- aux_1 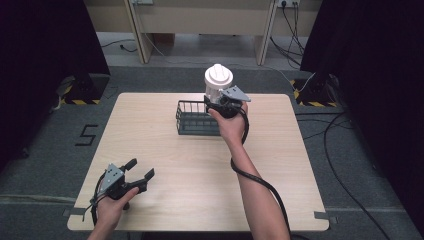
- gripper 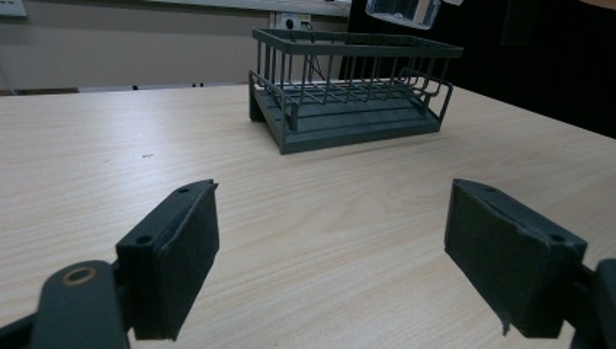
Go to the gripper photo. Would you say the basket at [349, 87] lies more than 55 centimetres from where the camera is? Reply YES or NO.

NO

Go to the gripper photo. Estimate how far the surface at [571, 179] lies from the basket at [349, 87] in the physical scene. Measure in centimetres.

29.3 centimetres

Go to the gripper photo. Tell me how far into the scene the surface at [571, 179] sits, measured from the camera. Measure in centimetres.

37.9 centimetres

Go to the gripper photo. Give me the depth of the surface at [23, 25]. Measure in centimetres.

119.7 centimetres

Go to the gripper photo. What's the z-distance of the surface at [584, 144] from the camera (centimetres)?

50.8 centimetres

